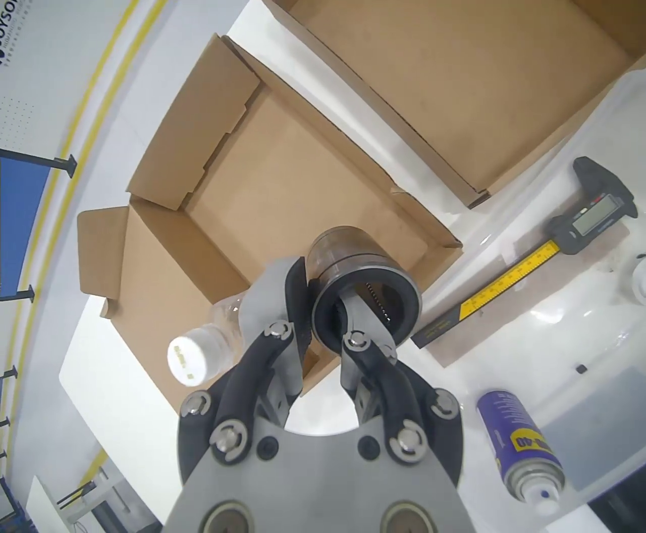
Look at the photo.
- Depth ordering question: the surface at [519, 473] in front of the surface at [417, 382] relative to the camera? Reply YES or NO.
- NO
- From this vantage point, how far off is the surface at [374, 112]? Use inches.
- 9.8 in
- Quick one: the surface at [548, 497] or the surface at [513, 382], which is farther out from the camera?
- the surface at [513, 382]
- Estimate how far from the lens the surface at [69, 287] is. Use inches.
- 73.3 in
- Estimate the camera's range to the surface at [268, 445]. Use inches.
- 2.4 in
